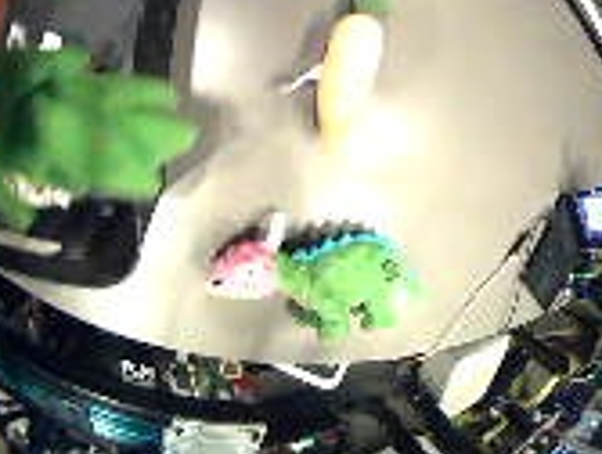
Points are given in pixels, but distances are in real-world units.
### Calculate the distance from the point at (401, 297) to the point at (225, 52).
38.8 centimetres

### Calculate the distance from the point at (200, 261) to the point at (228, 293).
6.2 centimetres

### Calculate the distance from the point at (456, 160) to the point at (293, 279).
30.5 centimetres

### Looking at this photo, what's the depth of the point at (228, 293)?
29.5 centimetres

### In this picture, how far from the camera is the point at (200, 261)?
33.0 centimetres

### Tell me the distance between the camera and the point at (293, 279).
31.0 centimetres

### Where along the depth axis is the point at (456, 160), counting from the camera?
38.5 centimetres

